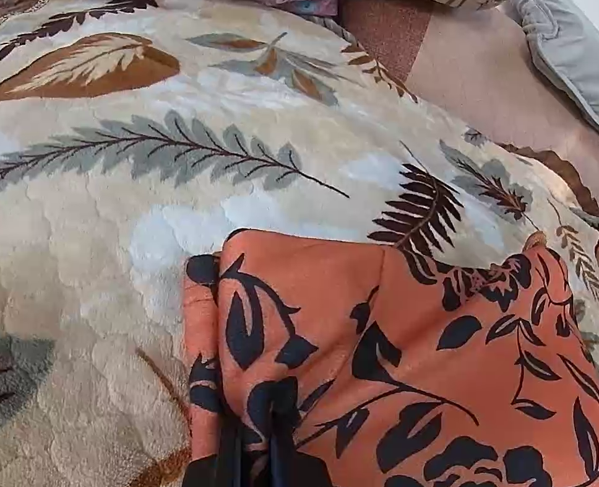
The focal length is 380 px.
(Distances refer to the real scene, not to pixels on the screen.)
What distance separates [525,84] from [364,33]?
245 millimetres

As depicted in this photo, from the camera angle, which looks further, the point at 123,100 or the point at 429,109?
the point at 429,109

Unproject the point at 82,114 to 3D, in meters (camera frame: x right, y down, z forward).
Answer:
(-0.137, -0.094, 0.215)

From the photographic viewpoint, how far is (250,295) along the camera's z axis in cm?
12.2

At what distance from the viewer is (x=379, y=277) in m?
0.149

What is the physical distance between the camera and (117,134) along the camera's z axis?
0.211 meters

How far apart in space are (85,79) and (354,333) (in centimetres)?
26.4

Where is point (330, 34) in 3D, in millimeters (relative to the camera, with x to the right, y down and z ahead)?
(46, -261, 421)

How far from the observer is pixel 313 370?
0.118 m

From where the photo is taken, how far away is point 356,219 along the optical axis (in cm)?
24.5

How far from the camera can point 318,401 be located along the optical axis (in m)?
0.123

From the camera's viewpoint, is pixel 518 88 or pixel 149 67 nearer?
pixel 149 67

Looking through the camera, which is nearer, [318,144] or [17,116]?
[17,116]

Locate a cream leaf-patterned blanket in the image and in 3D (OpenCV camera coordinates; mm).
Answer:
[31, 250], at (-120, -3, 142)

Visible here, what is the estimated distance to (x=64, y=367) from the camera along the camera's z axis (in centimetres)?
11.7

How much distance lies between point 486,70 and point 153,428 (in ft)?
1.871

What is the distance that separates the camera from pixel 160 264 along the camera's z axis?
0.165m

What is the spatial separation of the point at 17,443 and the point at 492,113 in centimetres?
61.4
